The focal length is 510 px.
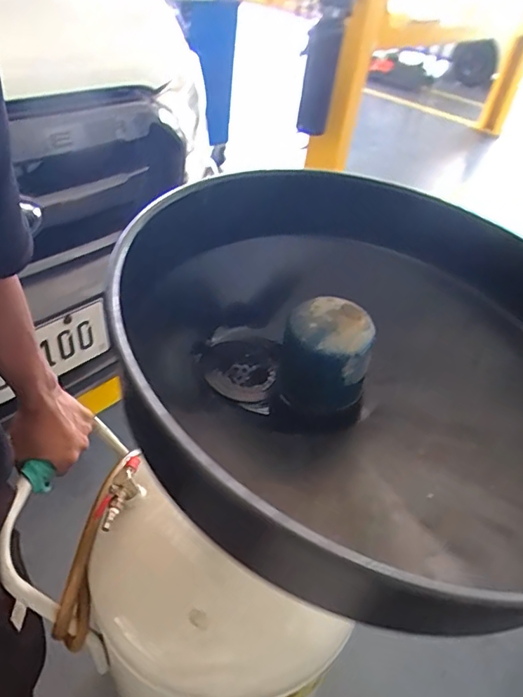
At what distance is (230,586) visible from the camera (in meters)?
0.685

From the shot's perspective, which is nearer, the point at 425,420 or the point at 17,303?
the point at 425,420

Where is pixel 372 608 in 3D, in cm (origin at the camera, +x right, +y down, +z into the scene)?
(5.5, 12.9, 25.2)

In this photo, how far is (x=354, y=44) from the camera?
7.137ft

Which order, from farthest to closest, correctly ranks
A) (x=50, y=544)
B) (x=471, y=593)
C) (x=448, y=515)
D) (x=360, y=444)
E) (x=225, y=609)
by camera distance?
(x=50, y=544), (x=225, y=609), (x=360, y=444), (x=448, y=515), (x=471, y=593)

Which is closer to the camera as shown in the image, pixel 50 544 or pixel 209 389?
pixel 209 389

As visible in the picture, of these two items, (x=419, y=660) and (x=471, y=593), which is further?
(x=419, y=660)

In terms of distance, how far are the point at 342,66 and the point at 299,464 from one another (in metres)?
2.349

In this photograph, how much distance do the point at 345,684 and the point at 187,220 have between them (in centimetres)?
101.9

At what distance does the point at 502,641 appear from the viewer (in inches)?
49.25

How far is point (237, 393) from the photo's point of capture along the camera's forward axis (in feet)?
1.530

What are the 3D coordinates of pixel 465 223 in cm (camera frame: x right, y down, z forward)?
(20.4, -12.5, 50.6)

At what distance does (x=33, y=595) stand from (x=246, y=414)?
0.385m

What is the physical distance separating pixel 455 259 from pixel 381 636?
933mm

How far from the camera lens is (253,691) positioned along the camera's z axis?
1.919 feet

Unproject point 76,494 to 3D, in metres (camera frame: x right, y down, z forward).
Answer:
(-0.491, 0.388, 1.340)

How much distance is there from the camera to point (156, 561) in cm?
71.7

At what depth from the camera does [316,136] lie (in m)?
2.582

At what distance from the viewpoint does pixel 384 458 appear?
40.9 cm

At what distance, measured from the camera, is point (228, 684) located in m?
0.588

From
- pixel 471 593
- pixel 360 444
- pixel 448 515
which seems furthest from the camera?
pixel 360 444

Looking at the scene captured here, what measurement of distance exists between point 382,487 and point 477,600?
0.155 m

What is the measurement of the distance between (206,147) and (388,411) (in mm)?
1196
